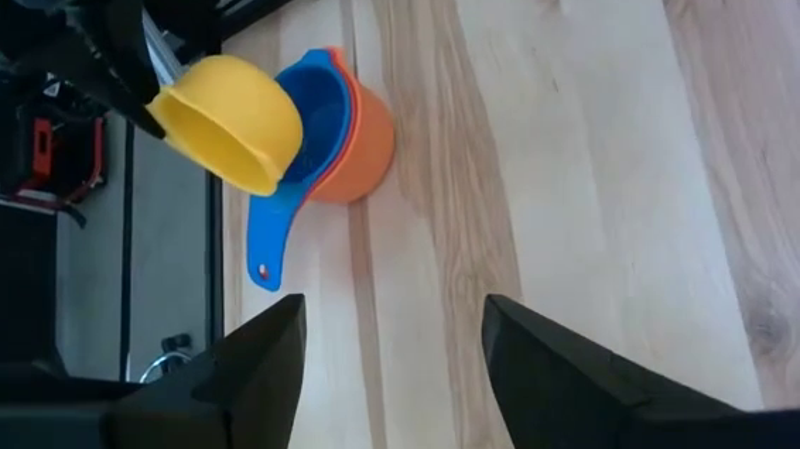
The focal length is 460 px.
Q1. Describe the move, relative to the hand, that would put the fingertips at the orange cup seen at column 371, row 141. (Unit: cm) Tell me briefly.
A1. 0.3 centimeters left, 1.5 centimeters up and 17.4 centimeters forward from the fingertips.

